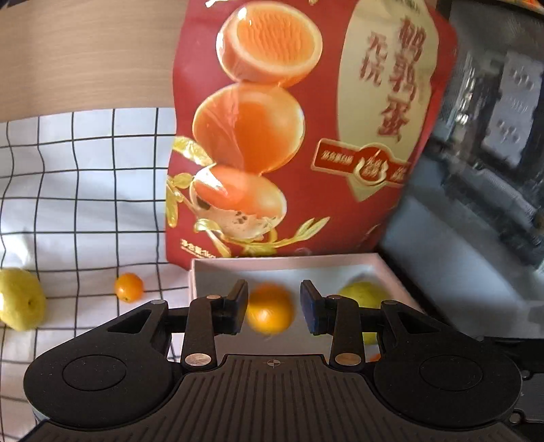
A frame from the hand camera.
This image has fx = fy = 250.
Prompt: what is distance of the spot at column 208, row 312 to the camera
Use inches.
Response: 3.4 inches

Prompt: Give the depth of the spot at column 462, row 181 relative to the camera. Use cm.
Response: 27.0 centimeters

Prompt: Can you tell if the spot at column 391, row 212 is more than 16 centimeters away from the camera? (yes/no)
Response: yes

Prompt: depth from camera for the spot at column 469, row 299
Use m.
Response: 0.217 meters

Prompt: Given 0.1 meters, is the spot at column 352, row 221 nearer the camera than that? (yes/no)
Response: no

